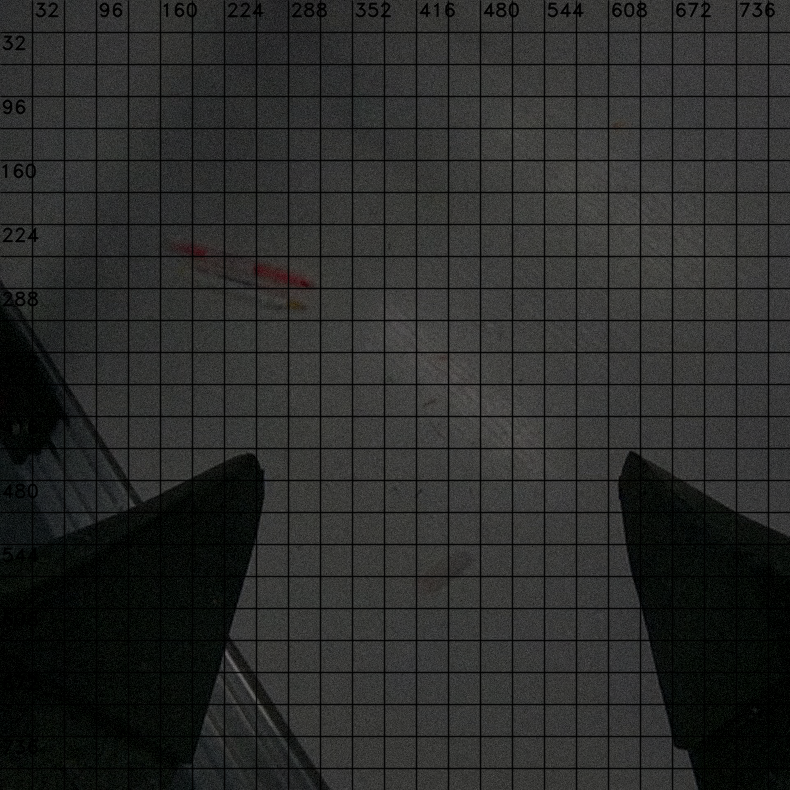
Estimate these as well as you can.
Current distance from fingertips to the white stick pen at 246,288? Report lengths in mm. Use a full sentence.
The white stick pen at 246,288 lies roughly 334 millimeters from the fingertips.
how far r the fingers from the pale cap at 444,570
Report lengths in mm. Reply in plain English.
Distance from the fingertips to the pale cap at 444,570: 229 millimeters.
